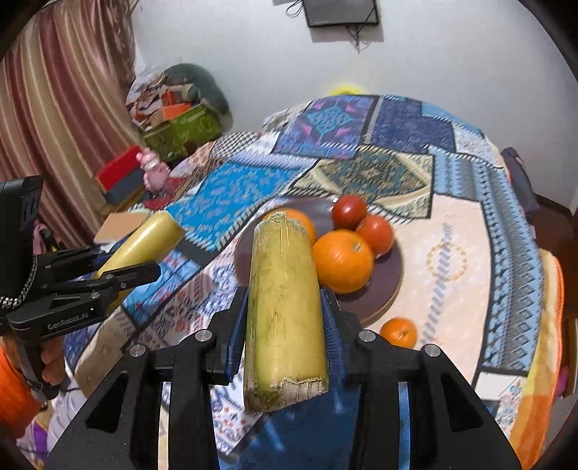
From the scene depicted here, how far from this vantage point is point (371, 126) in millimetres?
436

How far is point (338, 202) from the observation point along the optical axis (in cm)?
27.0

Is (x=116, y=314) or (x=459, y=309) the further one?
(x=116, y=314)

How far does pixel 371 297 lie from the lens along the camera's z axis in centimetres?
21.0

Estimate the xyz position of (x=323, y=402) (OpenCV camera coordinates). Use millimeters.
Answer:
(35, 138, 152)

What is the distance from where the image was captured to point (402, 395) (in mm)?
136

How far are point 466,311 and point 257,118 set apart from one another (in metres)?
1.66

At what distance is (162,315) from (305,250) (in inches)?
8.02

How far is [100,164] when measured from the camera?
3.865ft

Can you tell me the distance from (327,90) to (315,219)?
1241 mm

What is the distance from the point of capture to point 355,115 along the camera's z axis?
0.47 m

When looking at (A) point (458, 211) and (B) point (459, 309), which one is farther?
(A) point (458, 211)

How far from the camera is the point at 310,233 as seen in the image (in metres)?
0.23

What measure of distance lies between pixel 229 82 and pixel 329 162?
1.38 m

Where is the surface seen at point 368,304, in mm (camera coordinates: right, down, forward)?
(84, 64, 202)

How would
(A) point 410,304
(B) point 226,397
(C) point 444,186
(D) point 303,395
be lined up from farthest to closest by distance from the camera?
(C) point 444,186 > (A) point 410,304 > (B) point 226,397 > (D) point 303,395

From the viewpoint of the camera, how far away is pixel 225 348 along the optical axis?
0.07 m
